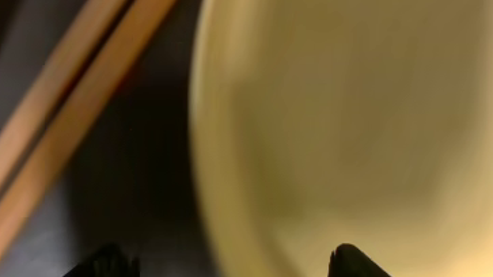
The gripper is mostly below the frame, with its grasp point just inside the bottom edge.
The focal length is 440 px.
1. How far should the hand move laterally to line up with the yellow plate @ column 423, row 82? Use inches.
right by 2.2 inches
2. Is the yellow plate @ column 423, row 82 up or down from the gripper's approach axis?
up
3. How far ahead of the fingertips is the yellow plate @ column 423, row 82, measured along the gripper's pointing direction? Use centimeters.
about 3.9 centimeters
